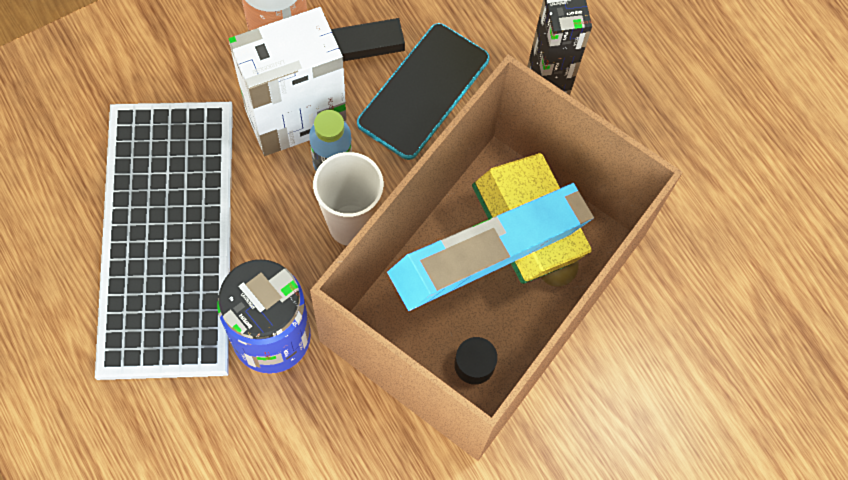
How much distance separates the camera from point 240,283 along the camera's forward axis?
3.533 feet

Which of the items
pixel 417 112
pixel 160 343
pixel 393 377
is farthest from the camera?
pixel 417 112

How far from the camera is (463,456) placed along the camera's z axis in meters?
1.163

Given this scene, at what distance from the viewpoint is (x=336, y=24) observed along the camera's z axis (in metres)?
1.327

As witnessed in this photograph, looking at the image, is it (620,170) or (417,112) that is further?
(417,112)

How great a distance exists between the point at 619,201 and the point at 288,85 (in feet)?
1.169

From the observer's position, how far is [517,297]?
1219 mm

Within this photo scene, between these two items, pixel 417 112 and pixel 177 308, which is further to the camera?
pixel 417 112

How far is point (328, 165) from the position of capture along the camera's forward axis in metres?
1.154

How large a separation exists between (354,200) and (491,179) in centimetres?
17.0

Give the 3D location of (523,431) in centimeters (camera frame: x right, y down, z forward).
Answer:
(9.9, 19.1, 117.4)

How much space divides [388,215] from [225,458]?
29.4cm

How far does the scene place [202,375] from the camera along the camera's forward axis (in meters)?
1.177

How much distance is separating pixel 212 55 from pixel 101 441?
43.8 centimetres

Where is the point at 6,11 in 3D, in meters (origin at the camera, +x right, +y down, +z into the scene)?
(-0.839, -0.459, 2.368)

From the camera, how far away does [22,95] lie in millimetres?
1284

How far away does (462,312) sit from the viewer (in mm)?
1212

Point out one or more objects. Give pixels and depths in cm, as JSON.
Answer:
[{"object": "box", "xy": [488, 246], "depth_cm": 104.6}, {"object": "cap", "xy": [475, 360], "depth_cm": 116.2}]
